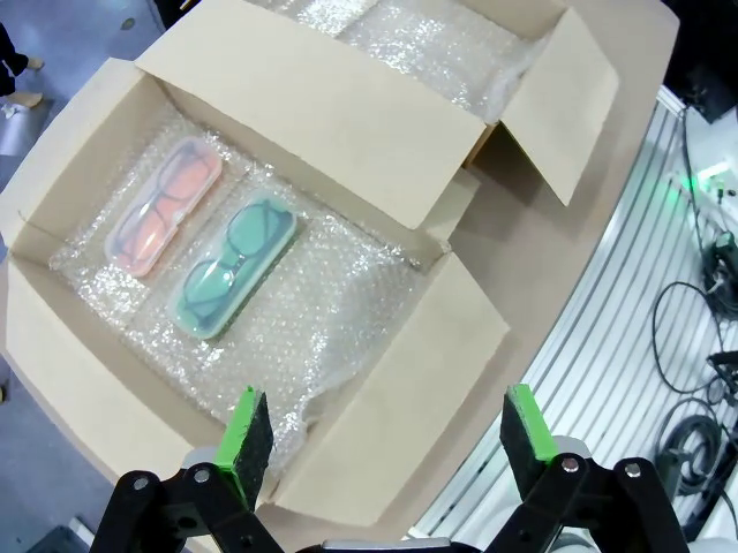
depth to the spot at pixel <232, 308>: 388 millimeters
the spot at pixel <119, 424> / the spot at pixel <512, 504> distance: 504 millimeters
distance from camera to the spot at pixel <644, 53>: 523 millimeters
